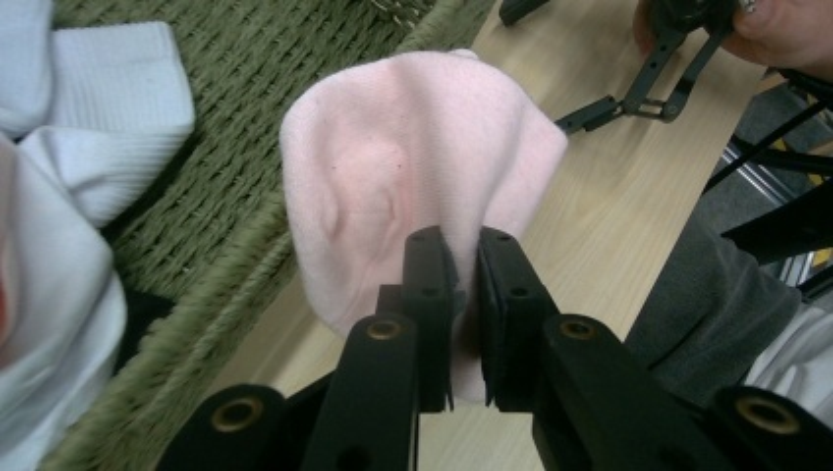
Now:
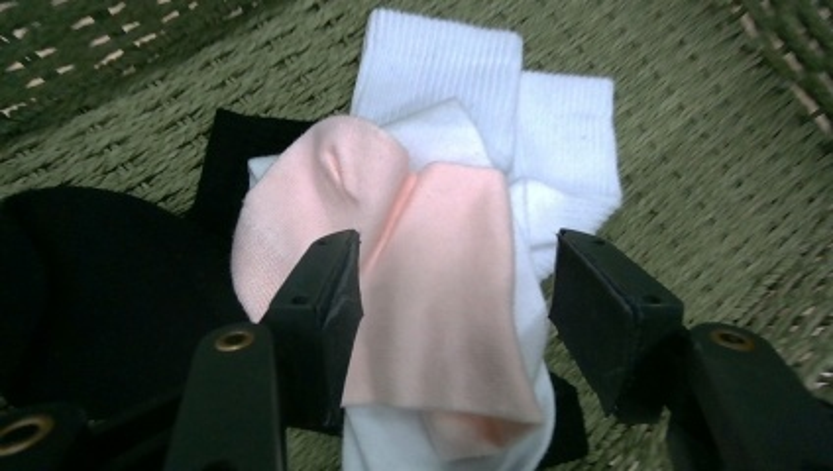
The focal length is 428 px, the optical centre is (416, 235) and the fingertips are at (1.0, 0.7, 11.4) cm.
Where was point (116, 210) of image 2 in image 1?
out of view
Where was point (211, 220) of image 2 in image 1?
out of view
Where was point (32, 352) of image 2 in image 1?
out of view
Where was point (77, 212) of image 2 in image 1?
out of view
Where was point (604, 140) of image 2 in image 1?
[173, 79]
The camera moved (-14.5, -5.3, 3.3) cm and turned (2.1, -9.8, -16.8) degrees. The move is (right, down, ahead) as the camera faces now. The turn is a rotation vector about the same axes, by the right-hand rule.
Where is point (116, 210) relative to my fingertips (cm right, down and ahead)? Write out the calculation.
In image 1: out of view, so can't triangulate
Depth by eye ≈ 14.7 cm
Right of the camera = (x − centre x) × depth / focal length = (116 − 416) × 14.7 / 428 = -10.3 cm
Down from the camera = (y − centre y) × depth / focal length = (210 − 235) × 14.7 / 428 = -0.9 cm
Offset = (right, down, depth) − fingertips = (-10.3, -0.9, 14.7) − (1.0, 0.7, 11.4) = (-11.3, -1.6, 3.3) cm
Between the fingers? no
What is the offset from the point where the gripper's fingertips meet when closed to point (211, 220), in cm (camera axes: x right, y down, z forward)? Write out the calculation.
In image 1: out of view, so can't triangulate
Depth by eye ≈ 16.2 cm
Right of the camera = (x − centre x) × depth / focal length = (211 − 416) × 16.2 / 428 = -7.8 cm
Down from the camera = (y − centre y) × depth / focal length = (220 − 235) × 16.2 / 428 = -0.6 cm
Offset = (right, down, depth) − fingertips = (-7.8, -0.6, 16.2) − (1.0, 0.7, 11.4) = (-8.8, -1.3, 4.8) cm
Between the fingers? no
